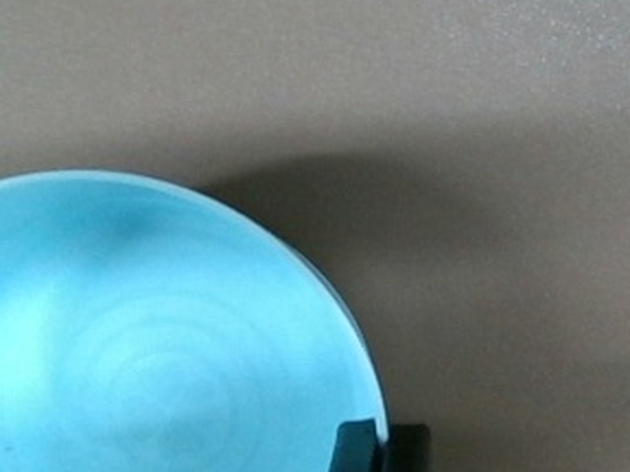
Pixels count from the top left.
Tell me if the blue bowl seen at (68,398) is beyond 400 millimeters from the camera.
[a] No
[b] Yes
a

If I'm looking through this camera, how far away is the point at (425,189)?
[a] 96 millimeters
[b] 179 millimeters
b

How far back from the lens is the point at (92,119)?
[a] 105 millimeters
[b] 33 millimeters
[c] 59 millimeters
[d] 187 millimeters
d

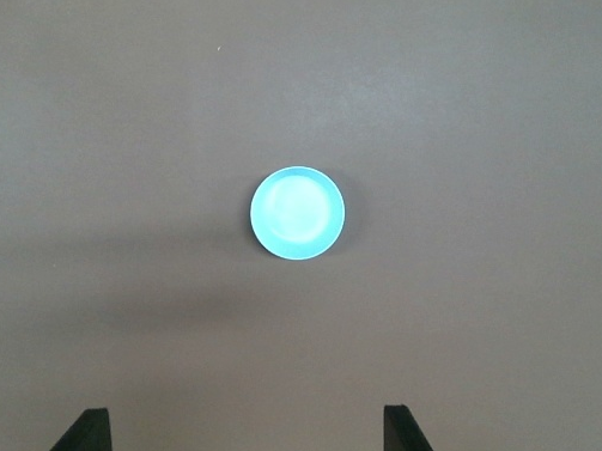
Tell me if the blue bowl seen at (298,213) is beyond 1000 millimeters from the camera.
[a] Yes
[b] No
b

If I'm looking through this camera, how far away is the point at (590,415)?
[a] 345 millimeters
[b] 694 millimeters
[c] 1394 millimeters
b

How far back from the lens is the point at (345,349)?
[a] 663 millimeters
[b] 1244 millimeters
a

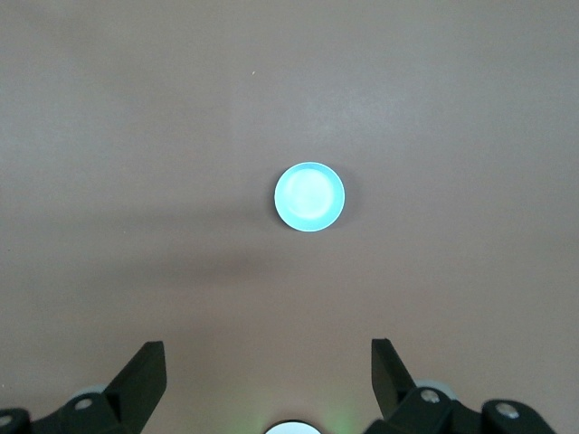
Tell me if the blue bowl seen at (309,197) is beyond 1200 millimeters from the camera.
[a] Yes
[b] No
b

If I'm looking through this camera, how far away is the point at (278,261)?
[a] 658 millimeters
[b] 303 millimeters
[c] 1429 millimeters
a

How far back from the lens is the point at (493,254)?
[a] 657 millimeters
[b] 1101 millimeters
a

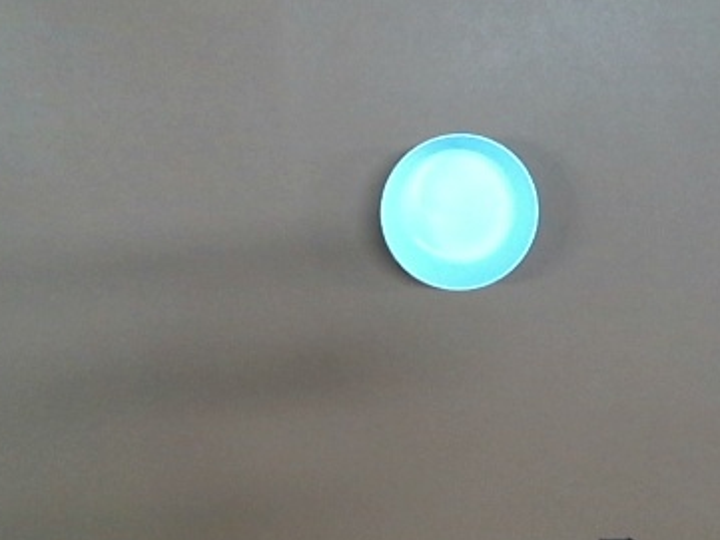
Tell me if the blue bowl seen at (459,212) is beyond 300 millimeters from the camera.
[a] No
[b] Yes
b

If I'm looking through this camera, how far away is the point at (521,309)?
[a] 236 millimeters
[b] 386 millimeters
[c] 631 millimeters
c

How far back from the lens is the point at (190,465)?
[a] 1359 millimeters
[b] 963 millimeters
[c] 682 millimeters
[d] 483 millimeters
c

